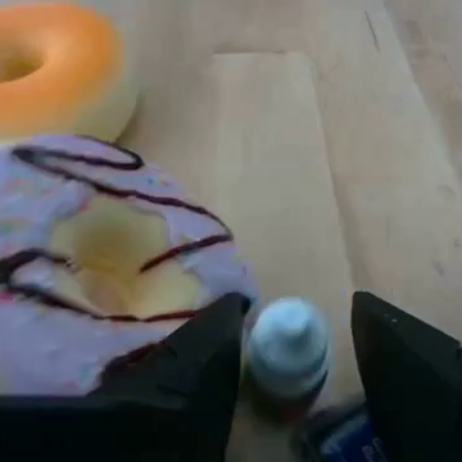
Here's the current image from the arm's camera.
Judging by eye, the orange donut is 6.0 inches from the camera.
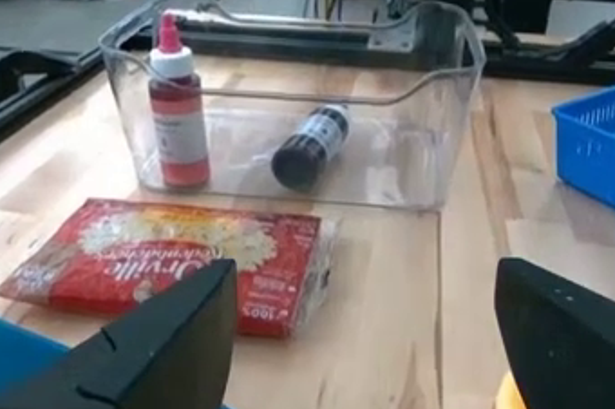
Judging by eye, the red snack packet is 13.0 inches from the camera.
